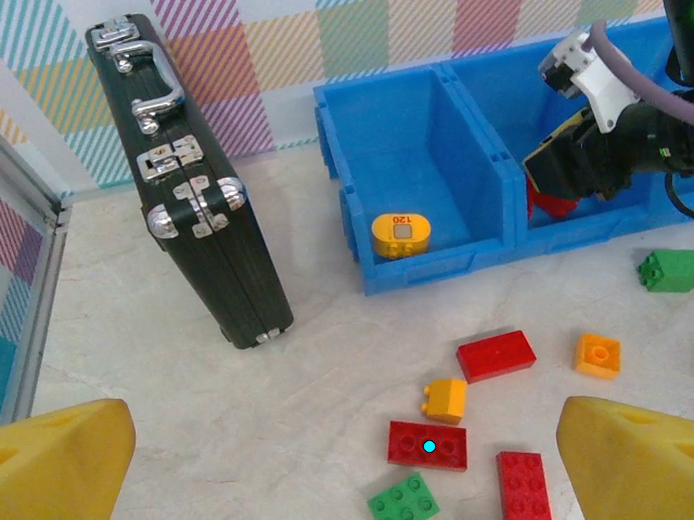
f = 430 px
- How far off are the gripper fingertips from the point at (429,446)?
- 0.297 metres
